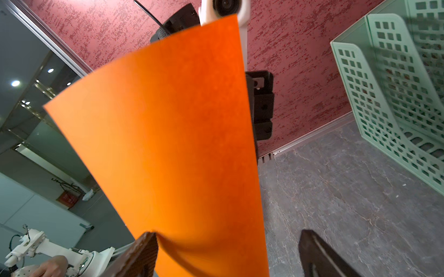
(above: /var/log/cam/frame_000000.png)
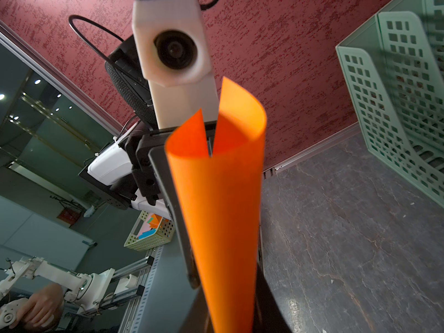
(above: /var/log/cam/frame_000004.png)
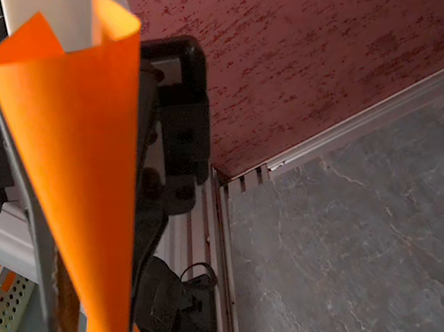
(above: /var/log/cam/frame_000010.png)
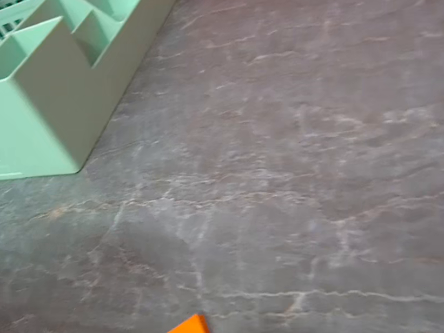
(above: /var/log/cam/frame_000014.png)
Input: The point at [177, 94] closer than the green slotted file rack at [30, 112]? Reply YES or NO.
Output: NO.
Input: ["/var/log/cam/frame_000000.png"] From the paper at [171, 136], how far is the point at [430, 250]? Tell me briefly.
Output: Best guess: 46.2 centimetres.
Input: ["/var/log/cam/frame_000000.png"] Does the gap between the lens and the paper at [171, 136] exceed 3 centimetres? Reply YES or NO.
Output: YES.
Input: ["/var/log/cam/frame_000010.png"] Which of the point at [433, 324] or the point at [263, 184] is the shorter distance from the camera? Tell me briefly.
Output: Looks like the point at [433, 324].
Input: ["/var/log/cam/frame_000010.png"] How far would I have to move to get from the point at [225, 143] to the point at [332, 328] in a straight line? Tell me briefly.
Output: I'd say 34.1 centimetres.
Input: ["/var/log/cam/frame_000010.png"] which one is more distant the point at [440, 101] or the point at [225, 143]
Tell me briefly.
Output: That's the point at [225, 143].
